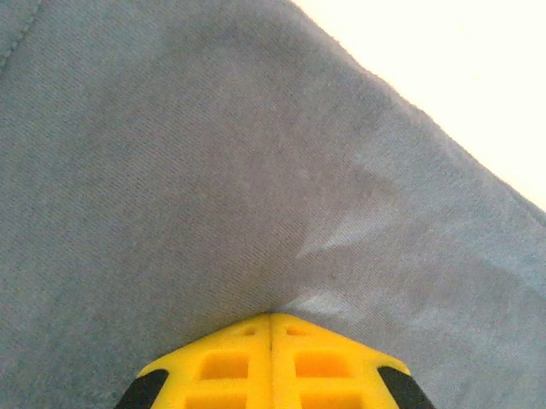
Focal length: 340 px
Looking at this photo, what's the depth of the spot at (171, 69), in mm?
77 mm.
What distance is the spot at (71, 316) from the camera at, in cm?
I'd estimate 7.6 cm.
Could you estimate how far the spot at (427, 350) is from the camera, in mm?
It's roughly 109 mm from the lens.
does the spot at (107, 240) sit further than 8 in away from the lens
no
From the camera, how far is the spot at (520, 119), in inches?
I'd say 4.7 in.
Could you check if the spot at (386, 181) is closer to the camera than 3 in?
no
